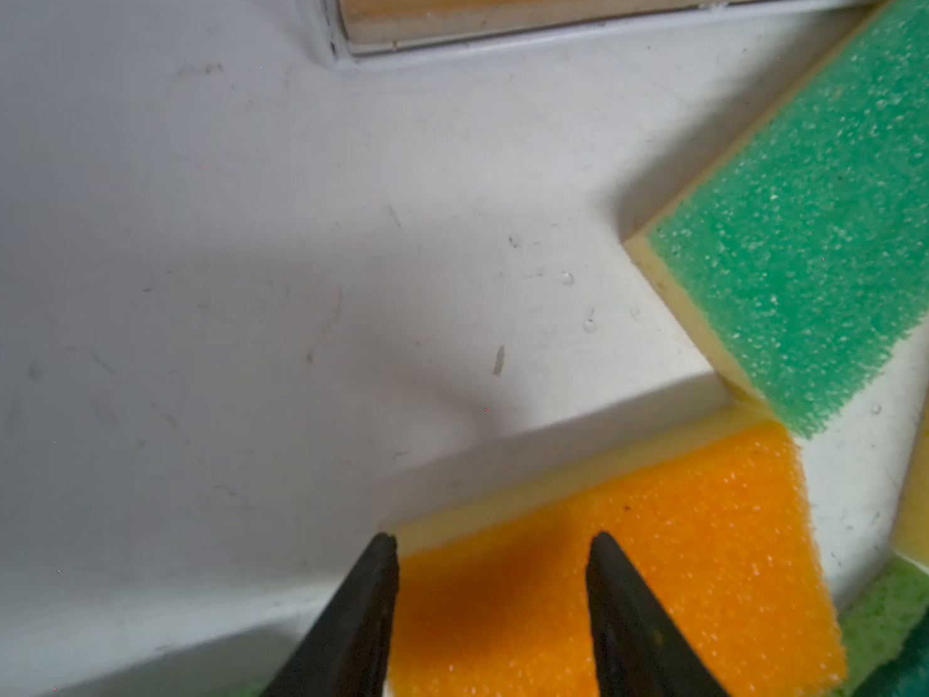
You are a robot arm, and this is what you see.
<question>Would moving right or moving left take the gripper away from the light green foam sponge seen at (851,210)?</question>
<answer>left</answer>
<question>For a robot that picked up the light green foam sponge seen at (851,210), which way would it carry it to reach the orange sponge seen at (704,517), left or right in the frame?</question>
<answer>left</answer>
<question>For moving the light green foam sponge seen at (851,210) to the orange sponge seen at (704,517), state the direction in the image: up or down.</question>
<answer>down</answer>
